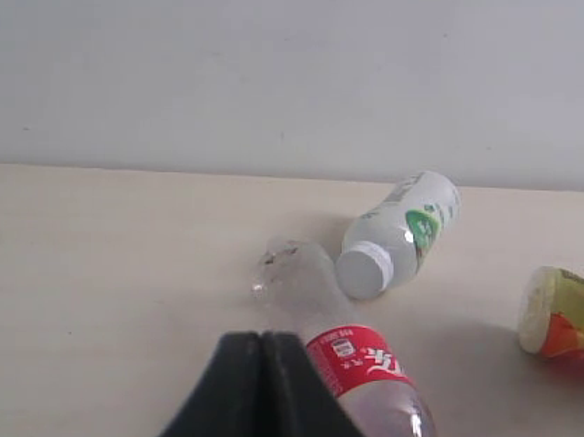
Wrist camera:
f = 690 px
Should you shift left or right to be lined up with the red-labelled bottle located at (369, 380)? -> Right
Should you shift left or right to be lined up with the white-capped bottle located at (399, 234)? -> Right
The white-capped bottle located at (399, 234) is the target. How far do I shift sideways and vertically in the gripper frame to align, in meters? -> 0.107 meters right, 0.140 meters down
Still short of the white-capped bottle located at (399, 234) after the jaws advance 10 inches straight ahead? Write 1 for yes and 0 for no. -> 1
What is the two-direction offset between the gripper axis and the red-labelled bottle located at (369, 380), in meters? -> 0.056 meters right, 0.144 meters down
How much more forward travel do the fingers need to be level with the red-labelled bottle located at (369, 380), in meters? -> 0.205 meters
